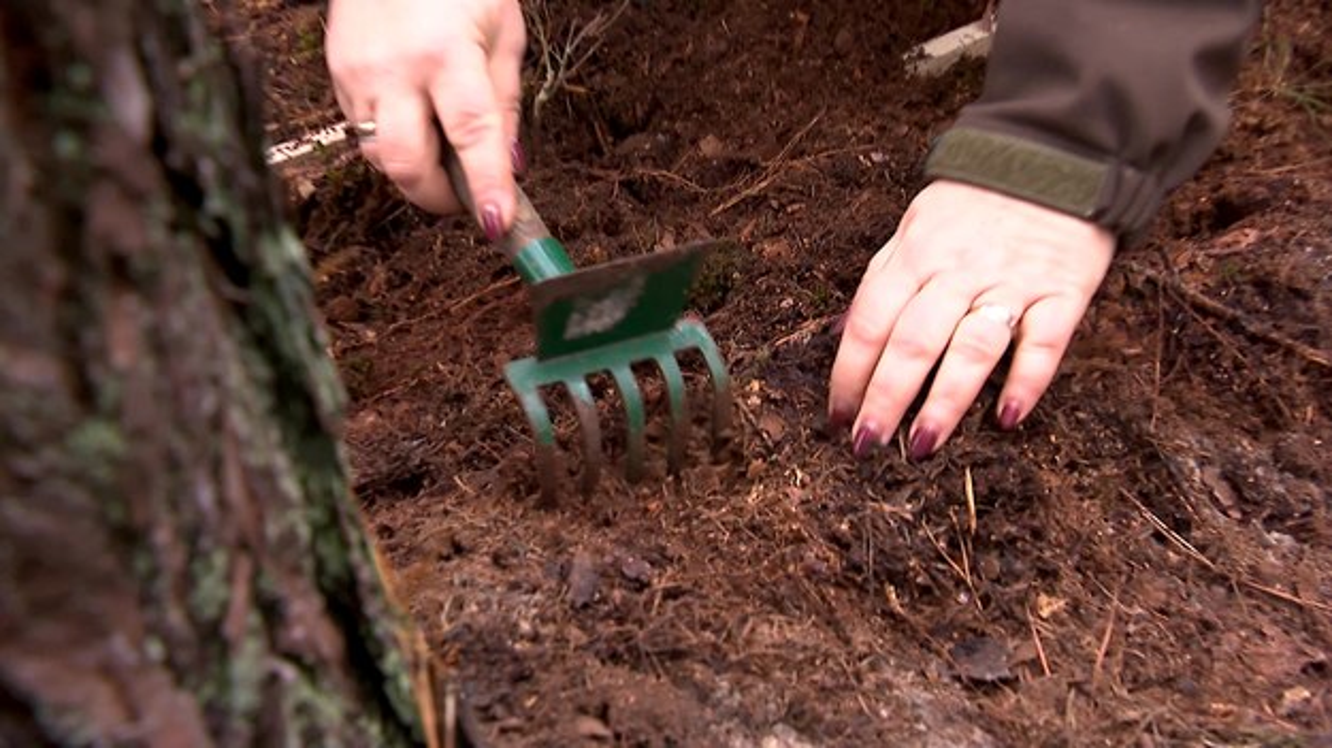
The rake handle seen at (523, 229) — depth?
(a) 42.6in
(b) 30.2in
(b)

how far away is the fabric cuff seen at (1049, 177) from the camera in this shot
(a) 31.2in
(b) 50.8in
(a)

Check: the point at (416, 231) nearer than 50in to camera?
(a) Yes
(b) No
(a)

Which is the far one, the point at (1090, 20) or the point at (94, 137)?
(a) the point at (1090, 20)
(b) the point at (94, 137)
(a)

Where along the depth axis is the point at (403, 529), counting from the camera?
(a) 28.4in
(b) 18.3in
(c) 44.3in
(a)

